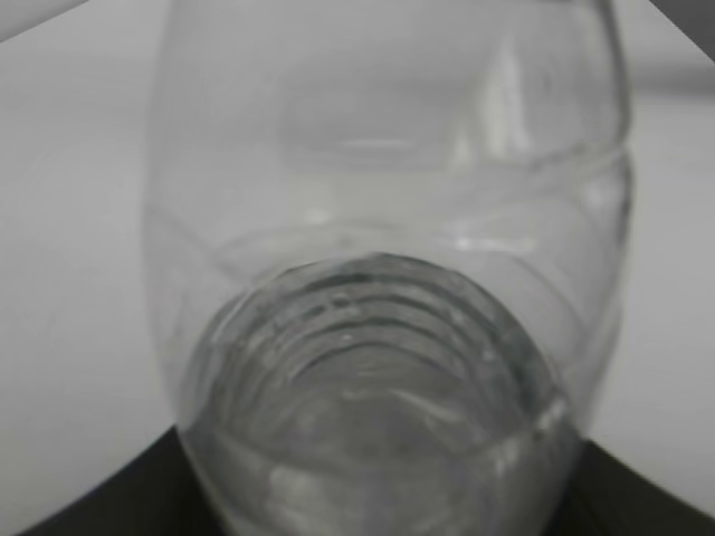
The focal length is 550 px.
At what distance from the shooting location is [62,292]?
22.0 centimetres

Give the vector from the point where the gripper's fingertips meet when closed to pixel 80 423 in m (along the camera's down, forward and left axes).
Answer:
(0.019, 0.053, 0.089)

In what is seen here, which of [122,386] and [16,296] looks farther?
[16,296]

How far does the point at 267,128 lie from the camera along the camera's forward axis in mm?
337

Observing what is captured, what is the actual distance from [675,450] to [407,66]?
0.30 metres

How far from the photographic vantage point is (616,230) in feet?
0.85

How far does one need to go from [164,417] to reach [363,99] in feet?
0.82

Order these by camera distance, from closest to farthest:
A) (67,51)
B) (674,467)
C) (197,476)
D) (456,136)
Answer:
(197,476)
(674,467)
(456,136)
(67,51)

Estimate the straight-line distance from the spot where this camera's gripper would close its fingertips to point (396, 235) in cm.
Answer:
14.8

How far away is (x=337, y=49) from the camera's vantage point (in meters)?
0.39

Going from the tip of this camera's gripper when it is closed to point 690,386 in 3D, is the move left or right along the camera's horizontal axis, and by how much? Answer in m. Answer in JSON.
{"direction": "right", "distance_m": 0.110}

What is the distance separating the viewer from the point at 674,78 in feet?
1.28

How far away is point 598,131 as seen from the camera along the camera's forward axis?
0.34m

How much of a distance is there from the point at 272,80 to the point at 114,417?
0.838ft

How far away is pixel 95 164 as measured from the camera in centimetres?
29.8

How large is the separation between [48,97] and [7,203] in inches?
5.15

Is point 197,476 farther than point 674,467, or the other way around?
point 674,467

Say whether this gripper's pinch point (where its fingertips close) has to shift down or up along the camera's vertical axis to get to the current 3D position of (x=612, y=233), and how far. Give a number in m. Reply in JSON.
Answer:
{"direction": "up", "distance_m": 0.043}

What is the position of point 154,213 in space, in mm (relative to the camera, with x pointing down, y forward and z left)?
(-18, 270, 99)

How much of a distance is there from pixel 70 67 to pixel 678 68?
1.461ft

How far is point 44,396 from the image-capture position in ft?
0.59

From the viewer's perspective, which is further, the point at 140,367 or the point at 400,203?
the point at 400,203

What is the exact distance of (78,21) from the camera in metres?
0.50

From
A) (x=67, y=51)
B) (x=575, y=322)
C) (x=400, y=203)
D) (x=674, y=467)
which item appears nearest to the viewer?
(x=674, y=467)

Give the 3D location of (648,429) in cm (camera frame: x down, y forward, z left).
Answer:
(5.6, 17.3, -9.1)

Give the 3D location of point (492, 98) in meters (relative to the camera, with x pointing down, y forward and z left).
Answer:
(-0.101, 0.369, -0.090)

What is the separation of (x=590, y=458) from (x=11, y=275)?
229 millimetres
